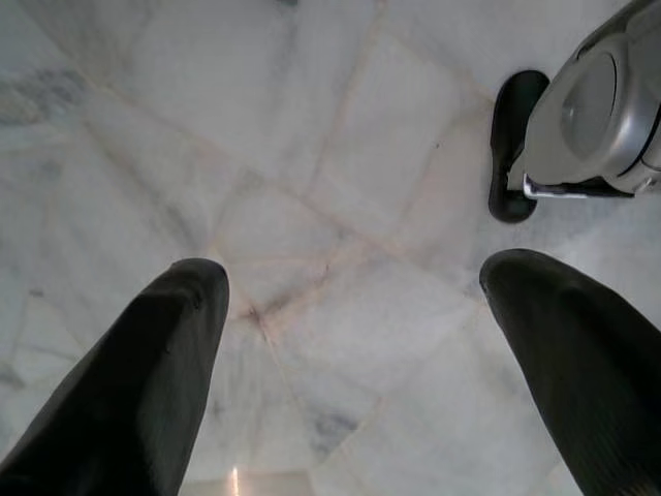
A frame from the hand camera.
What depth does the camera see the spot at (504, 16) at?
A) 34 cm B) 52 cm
B)
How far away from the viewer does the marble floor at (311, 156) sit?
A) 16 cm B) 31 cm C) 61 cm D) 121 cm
C)
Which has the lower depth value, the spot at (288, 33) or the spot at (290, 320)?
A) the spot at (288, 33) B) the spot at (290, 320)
A)
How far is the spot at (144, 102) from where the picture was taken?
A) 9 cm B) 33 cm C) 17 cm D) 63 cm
D)
